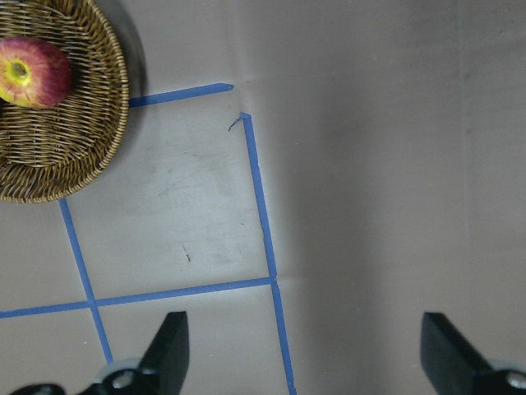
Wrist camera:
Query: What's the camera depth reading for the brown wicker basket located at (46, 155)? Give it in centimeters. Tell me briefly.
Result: Looks like 44.2 cm.
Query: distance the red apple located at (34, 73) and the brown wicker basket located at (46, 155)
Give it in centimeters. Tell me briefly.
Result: Somewhere around 11.1 cm.
